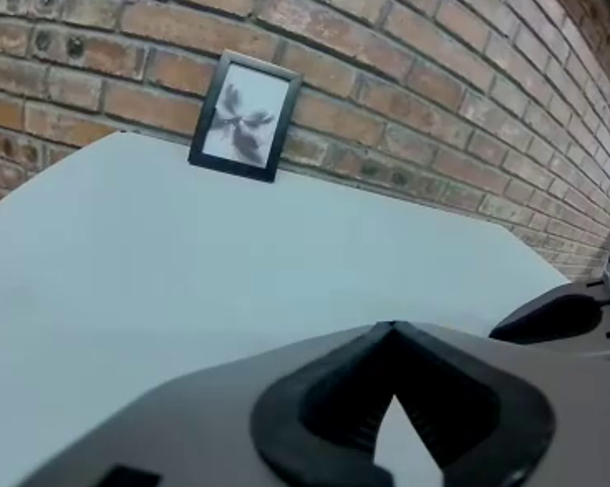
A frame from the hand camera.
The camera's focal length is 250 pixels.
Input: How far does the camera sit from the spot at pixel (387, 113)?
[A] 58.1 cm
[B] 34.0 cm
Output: [B]
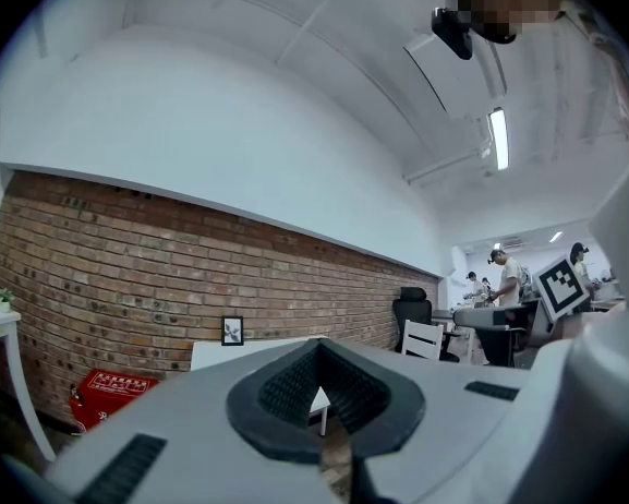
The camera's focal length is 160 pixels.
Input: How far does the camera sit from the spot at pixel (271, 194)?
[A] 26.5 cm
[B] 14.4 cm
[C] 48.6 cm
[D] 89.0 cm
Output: [D]
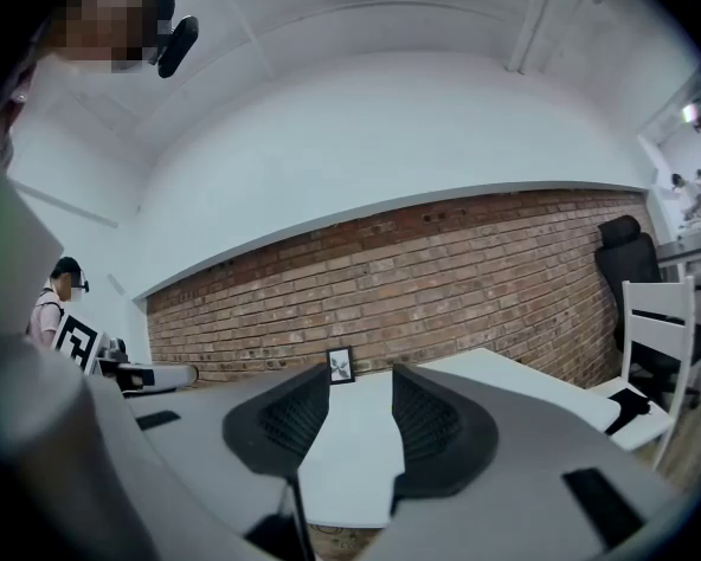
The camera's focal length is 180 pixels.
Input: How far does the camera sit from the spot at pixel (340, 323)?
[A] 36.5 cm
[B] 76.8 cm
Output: [B]
